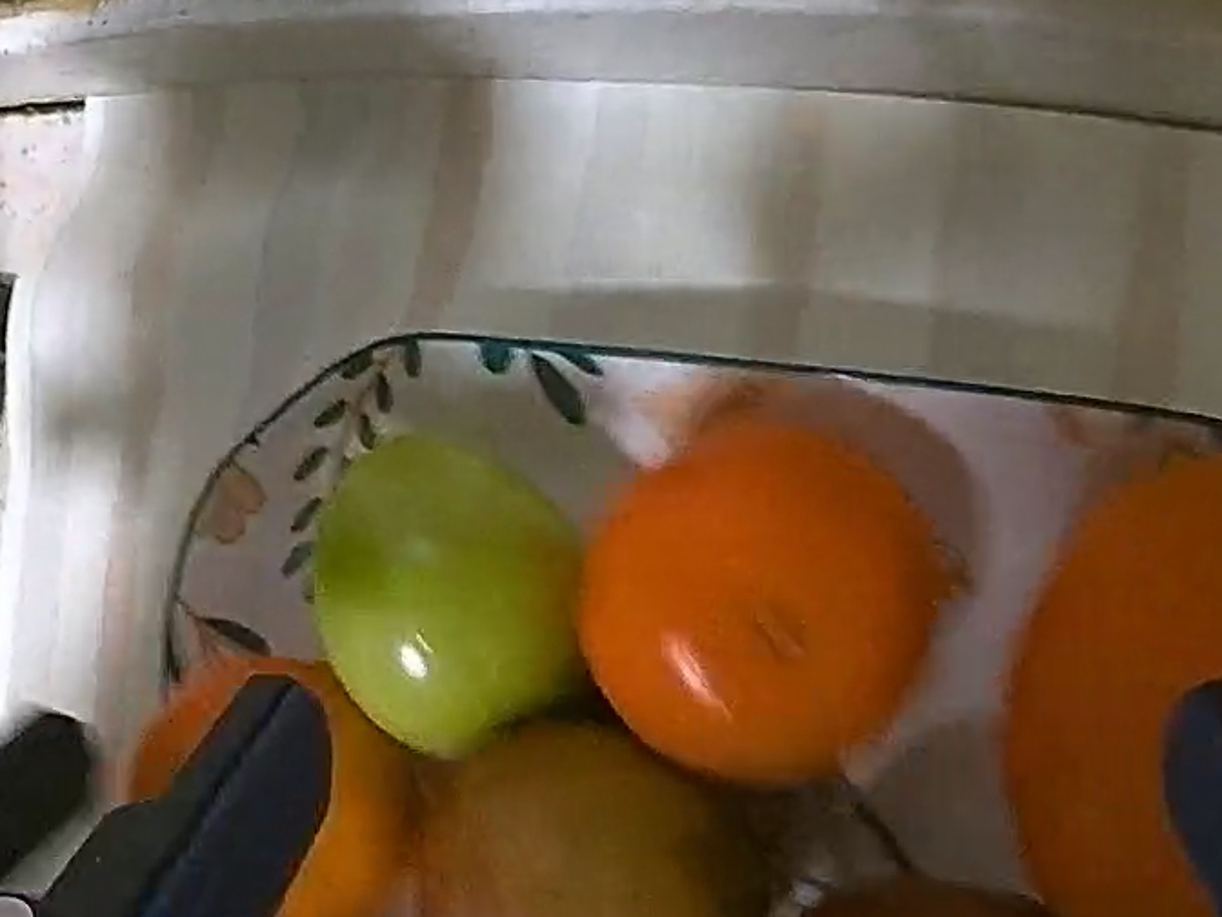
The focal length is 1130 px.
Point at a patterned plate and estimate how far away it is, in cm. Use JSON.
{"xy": [999, 468], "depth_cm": 20.8}
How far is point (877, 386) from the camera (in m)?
0.212
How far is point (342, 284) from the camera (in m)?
0.267
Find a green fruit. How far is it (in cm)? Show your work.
Position in the image: (442, 568)
Endpoints: (370, 451), (520, 716)
Apparent size = √((520 − 370)² + (716 − 451)²) = 305 px
True size ≈ 5.7 cm
Distance = focal length × true size ÷ apparent size = 1130 × 5.7 ÷ 305 = 21.1 cm
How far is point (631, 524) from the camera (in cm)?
18.7
